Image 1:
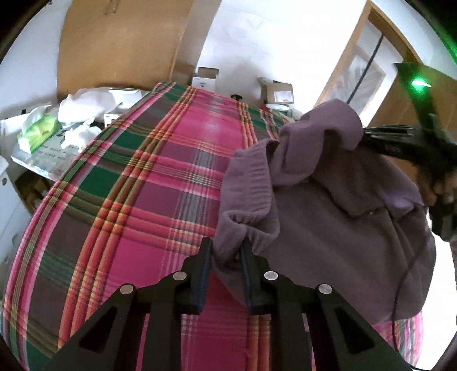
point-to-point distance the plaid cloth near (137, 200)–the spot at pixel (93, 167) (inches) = 2.9
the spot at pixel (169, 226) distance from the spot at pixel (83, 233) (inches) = 3.2
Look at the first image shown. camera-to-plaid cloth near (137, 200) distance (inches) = 6.0
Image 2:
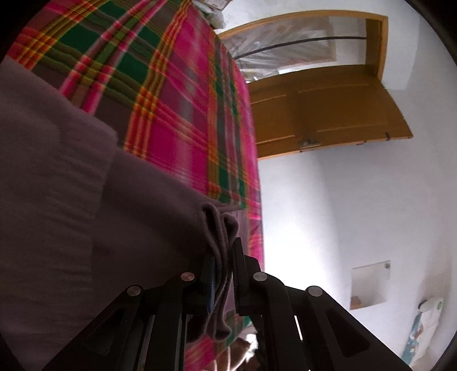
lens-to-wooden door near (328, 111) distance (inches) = 48.8
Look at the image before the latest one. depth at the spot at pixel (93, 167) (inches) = 6.1
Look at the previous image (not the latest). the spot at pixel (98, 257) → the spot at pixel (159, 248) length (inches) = 2.1
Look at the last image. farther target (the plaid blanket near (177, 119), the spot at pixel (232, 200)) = spot at pixel (232, 200)
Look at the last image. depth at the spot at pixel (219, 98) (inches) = 13.4
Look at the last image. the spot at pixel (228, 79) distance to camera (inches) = 15.9
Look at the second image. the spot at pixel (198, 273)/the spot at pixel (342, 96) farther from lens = spot at pixel (342, 96)
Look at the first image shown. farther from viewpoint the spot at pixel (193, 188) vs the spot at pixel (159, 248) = spot at pixel (193, 188)
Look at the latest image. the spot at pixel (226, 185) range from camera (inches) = 12.3
